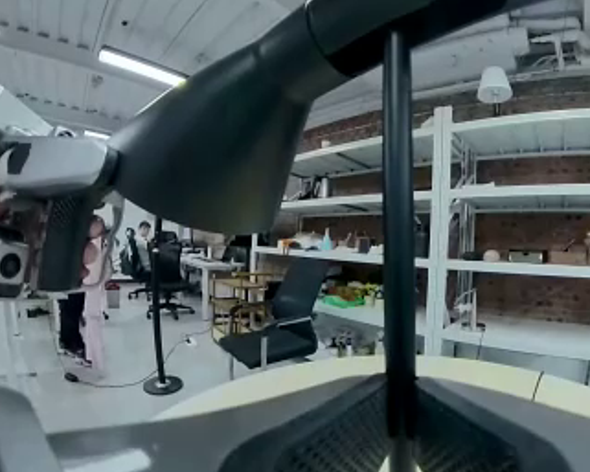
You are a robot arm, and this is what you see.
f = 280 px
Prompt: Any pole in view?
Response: Yes.

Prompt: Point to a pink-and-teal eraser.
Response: I don't see a pink-and-teal eraser.

